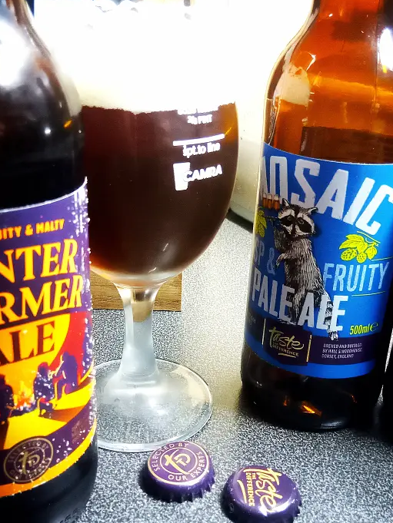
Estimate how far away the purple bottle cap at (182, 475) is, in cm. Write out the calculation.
Endpoints: (141, 472), (214, 472)
True size ≈ 3.0 cm
Size in the image = 214 − 141 = 73 px
Focal length ≈ 640 px
Depth = focal length × true size / size in the image = 640 × 3.0 / 73 = 26.3 cm
